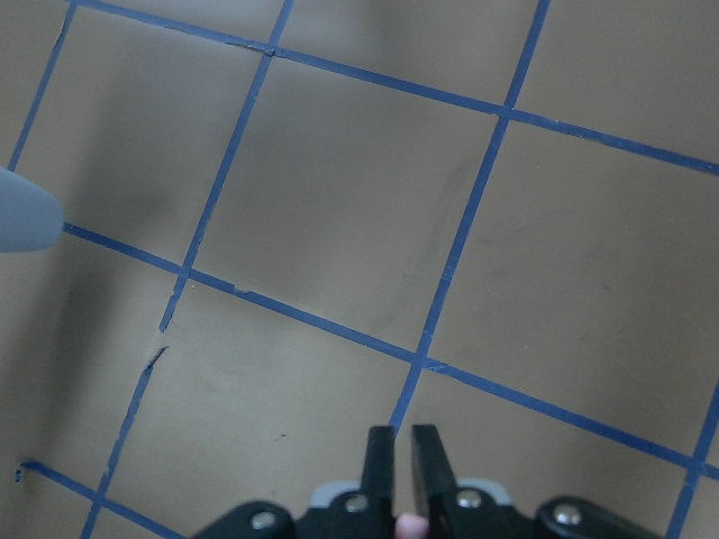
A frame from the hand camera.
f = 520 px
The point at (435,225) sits 18.9in from the camera.
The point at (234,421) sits 19.5in from the camera.
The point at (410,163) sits 19.3in from the camera.
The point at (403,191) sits 19.2in from the camera.
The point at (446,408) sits 18.2in from the camera.
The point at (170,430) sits 20.0in from the camera.
